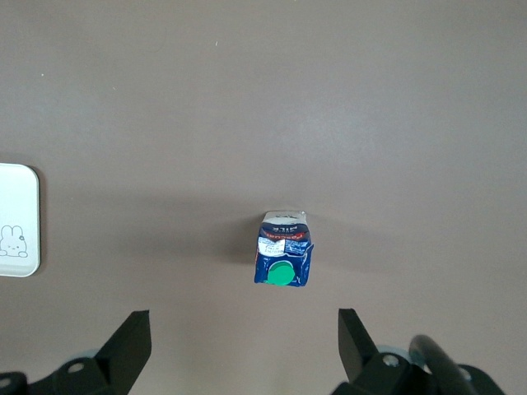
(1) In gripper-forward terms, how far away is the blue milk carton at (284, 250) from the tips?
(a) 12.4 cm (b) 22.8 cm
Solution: (b)
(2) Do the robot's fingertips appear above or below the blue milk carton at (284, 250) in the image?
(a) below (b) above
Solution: (a)
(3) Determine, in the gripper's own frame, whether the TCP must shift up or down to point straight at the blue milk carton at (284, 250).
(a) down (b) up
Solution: (a)
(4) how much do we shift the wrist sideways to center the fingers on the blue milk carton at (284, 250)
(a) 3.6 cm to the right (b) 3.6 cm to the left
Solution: (a)
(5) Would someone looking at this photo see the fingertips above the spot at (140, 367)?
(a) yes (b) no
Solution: (a)
